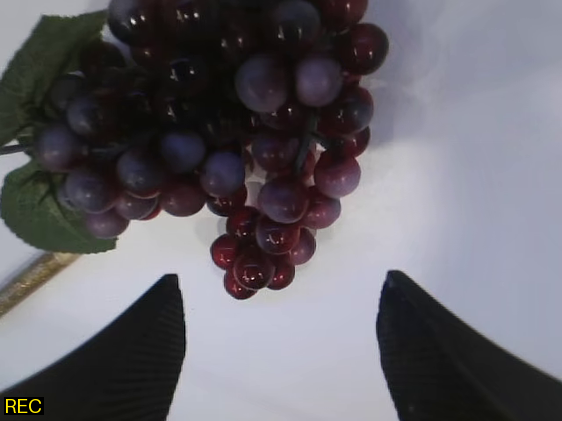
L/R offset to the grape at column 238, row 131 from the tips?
Close to 14 millimeters left.
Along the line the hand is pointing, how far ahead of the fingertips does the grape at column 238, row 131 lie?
Close to 66 millimeters.
